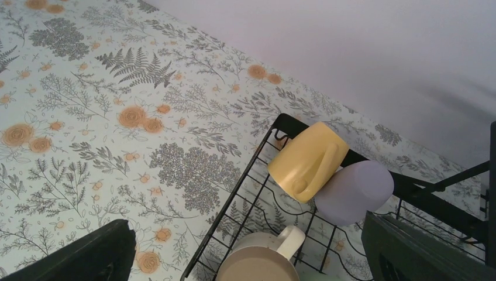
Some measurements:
Query: From the gripper camera's point of view, where exactly is the smooth lavender tumbler? Please answer with x, y, z in cm using the axes x right, y forward, z up.
Result: [13.2, 30.9, -6.2]
Query: How is the handle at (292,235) positioned relative to the camera? Give its x, y, z in cm, where the axes are x right, y forward, z up.
Result: [4.9, 28.4, -10.5]
Query: What are the camera-frame x, y, z coordinates of the yellow mug, in cm? The axes are x right, y forward, z up.
Result: [7.3, 33.7, -3.2]
